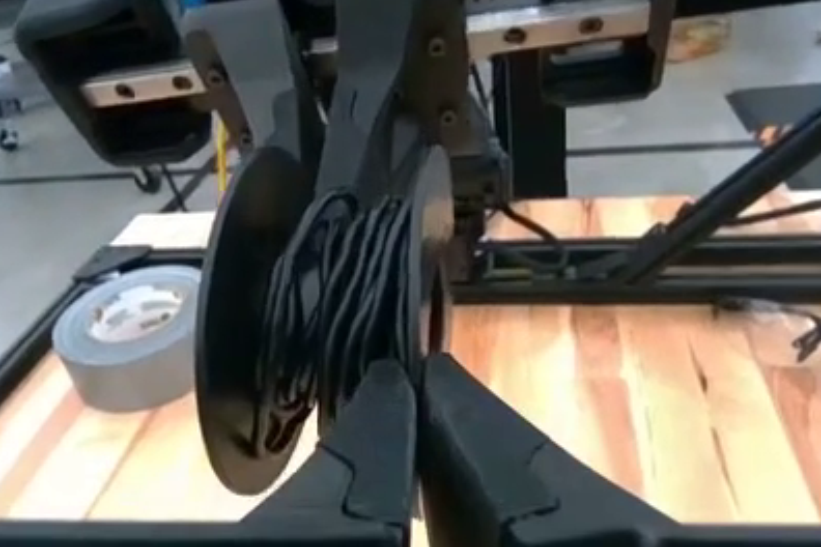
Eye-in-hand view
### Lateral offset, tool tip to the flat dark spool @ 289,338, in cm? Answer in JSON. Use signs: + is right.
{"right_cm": -2.2}

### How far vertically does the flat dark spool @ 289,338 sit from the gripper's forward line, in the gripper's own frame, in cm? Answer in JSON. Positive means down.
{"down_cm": -0.4}

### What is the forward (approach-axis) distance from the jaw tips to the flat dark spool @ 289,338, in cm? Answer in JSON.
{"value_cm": 0.9}

